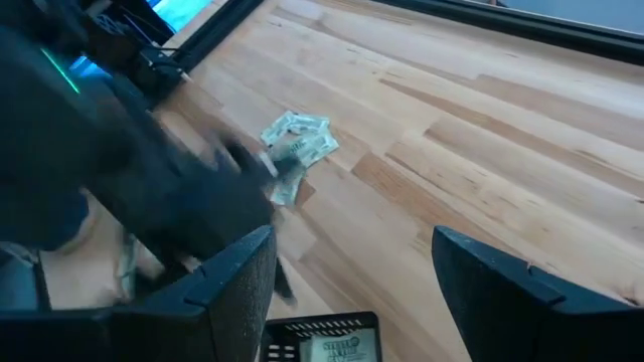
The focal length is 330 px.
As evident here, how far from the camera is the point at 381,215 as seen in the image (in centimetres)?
37.7

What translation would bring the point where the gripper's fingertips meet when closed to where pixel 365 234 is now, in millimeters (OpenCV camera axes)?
(32, 42, 264)

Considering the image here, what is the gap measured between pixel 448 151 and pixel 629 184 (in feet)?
0.543

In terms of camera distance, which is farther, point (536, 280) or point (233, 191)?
point (233, 191)

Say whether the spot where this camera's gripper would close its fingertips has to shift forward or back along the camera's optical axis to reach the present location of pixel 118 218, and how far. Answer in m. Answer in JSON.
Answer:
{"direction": "forward", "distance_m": 0.087}

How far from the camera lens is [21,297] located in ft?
1.810

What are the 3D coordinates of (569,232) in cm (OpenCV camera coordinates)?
(22.2, 4.7, 30.1)

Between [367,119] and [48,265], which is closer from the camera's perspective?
[367,119]

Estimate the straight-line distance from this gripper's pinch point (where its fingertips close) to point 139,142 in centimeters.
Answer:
14.9

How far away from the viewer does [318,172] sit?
438mm

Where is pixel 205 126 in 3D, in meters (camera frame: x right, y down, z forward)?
(-0.216, -0.098, 0.577)

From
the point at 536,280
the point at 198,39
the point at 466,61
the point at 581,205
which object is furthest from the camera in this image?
the point at 198,39

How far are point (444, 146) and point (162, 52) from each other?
0.635m

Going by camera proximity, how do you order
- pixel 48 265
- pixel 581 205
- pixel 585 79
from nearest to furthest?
pixel 581 205 → pixel 585 79 → pixel 48 265

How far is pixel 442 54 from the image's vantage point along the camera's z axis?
456mm

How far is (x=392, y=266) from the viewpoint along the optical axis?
1.133 ft

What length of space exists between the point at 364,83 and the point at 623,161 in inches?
12.26

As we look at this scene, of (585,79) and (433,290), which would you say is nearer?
(433,290)

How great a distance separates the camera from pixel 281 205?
43.5 centimetres

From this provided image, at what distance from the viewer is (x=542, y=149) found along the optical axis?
13.56 inches

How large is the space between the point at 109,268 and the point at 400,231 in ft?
1.466

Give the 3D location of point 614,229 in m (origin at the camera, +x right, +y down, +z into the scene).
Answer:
(0.254, 0.043, 0.289)

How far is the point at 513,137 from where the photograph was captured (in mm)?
363

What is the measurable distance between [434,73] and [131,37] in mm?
532

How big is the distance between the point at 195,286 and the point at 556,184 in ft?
1.187

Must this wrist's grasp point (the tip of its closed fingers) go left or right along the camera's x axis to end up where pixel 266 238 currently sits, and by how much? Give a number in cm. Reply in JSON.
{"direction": "left", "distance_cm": 2.8}

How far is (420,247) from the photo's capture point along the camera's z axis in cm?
34.5
